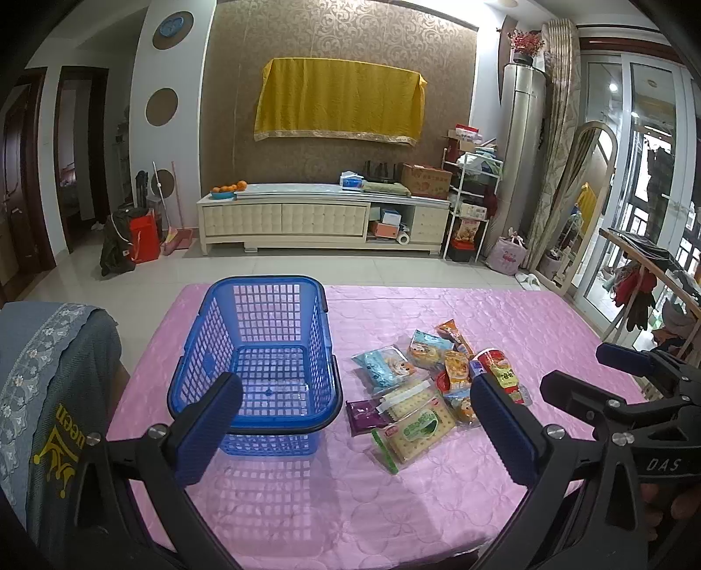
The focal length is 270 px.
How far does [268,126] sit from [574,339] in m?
2.00

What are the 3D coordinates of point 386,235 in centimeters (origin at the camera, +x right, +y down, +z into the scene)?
(22.0, -42.6, 182.7)

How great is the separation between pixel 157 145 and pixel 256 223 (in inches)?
44.73

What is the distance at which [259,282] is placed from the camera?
0.41 meters

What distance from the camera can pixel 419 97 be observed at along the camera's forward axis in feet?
4.86

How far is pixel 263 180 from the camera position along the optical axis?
176.6cm

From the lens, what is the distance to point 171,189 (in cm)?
163.2

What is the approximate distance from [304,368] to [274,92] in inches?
71.31

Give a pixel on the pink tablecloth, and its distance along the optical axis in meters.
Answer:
(482, 482), 0.287 meters

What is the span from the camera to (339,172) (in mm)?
1810

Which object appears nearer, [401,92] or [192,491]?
[192,491]

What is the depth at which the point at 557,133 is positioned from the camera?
132.2 centimetres

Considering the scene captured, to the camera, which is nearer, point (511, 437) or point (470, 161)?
point (511, 437)

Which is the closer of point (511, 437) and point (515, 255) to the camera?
point (511, 437)

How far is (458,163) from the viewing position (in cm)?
161.2

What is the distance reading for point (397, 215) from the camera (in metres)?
1.76

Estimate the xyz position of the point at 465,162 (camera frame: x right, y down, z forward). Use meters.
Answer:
(0.754, -0.910, 1.547)

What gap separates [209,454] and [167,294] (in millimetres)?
1579
